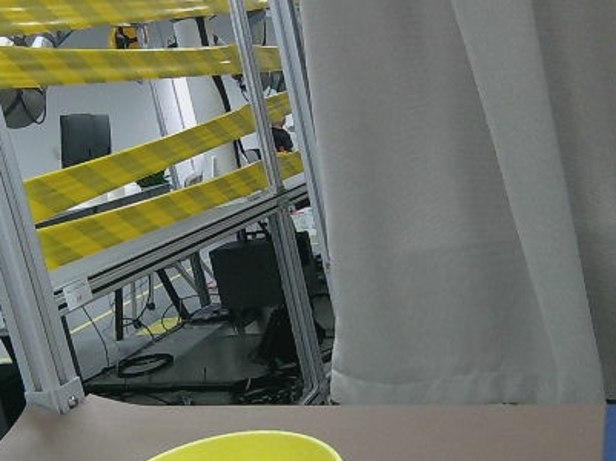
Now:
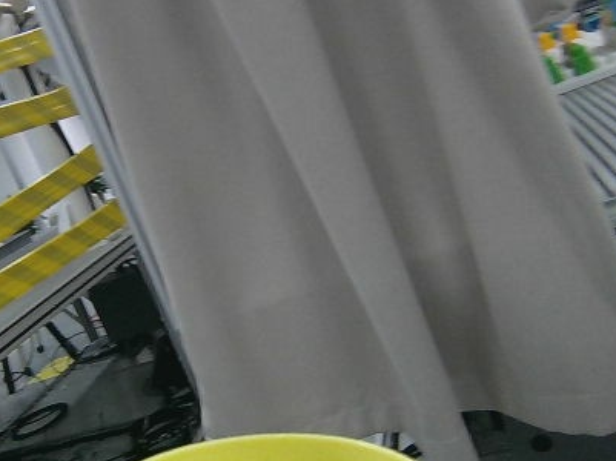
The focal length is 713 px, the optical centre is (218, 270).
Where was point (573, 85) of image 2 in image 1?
out of view
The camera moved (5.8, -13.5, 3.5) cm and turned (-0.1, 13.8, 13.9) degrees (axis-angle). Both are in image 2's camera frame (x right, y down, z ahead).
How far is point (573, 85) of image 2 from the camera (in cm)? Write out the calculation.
Same point in image 1: out of view, so can't triangulate
Depth ≈ 134.4 cm
